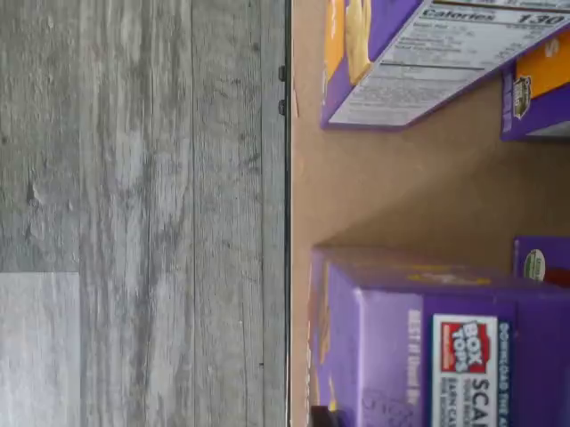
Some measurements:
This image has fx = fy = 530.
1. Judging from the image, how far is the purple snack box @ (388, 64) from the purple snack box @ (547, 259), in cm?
15.5 cm
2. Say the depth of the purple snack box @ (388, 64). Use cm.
18.1 cm
